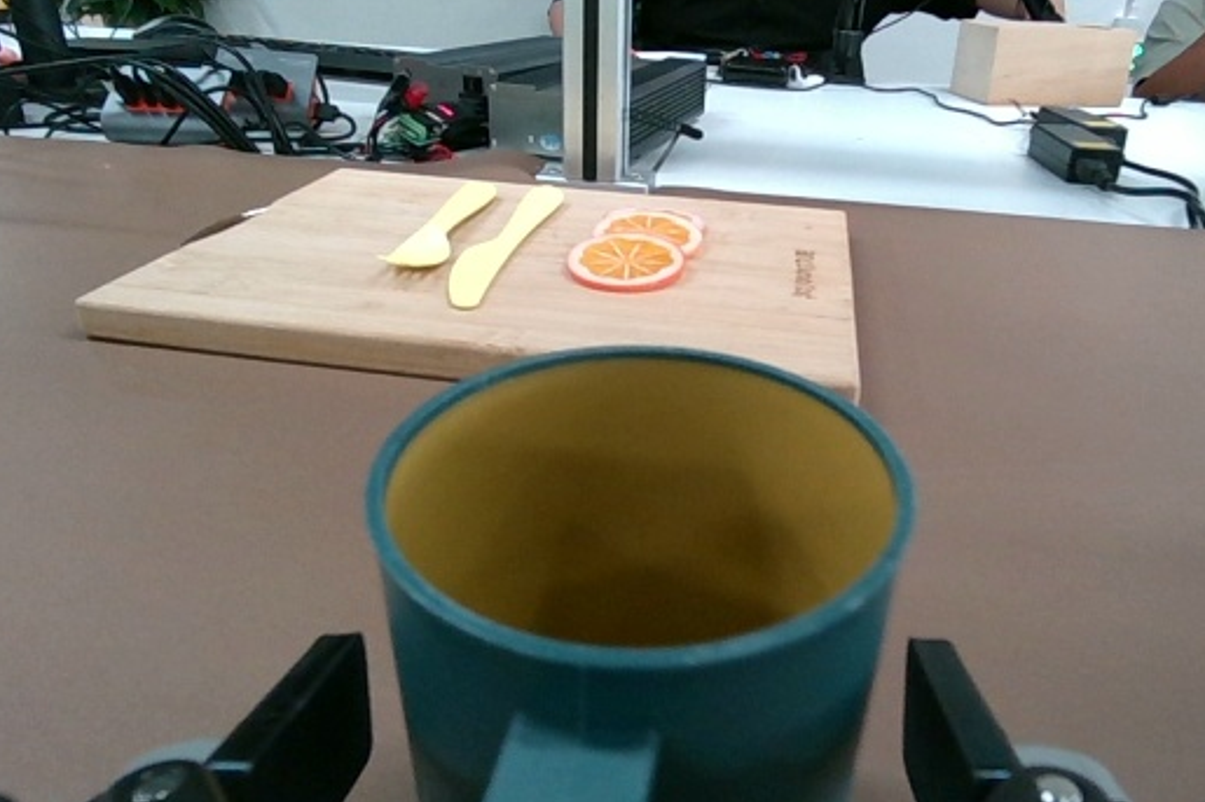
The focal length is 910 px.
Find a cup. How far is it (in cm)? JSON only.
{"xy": [642, 545], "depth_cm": 16.5}
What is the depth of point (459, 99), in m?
0.814
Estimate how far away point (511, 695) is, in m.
0.106
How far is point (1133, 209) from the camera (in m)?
0.695
